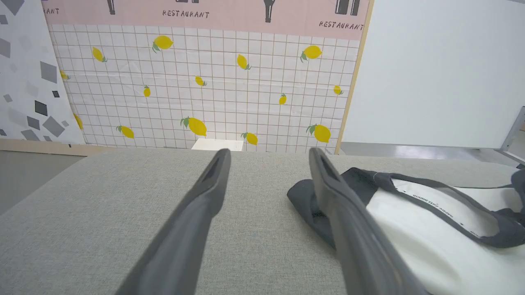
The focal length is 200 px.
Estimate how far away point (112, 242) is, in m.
0.235
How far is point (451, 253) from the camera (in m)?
0.205
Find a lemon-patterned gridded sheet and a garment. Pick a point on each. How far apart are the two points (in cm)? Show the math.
Lemon-patterned gridded sheet: pixel (175, 84), depth ≈ 87.4 cm
Garment: pixel (453, 226), depth ≈ 23.7 cm
Difference in the image plane ≈ 69.5 cm
Depth difference = 87.4 - 23.7 = 63.7 cm
Straight-line distance = √(difference in the image plane² + depth difference²) = √(69.5² + 63.7²) = 94.3 cm
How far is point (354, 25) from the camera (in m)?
0.771
